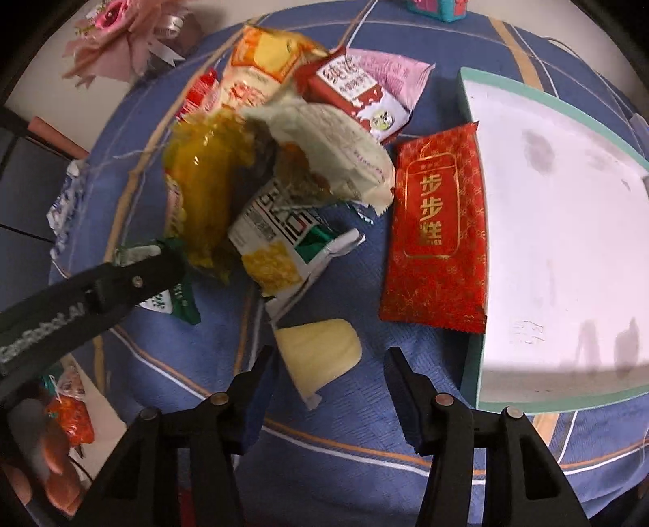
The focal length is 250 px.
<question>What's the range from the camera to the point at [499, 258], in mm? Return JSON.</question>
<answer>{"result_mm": 117}</answer>
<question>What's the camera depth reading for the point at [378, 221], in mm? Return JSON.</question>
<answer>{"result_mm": 144}</answer>
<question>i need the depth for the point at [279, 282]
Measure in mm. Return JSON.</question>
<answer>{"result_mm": 132}</answer>
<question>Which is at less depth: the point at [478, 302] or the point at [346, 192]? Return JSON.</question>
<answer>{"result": "point at [478, 302]"}</answer>
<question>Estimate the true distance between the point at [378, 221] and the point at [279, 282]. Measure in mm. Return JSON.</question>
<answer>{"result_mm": 68}</answer>
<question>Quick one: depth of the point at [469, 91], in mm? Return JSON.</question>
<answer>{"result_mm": 132}</answer>
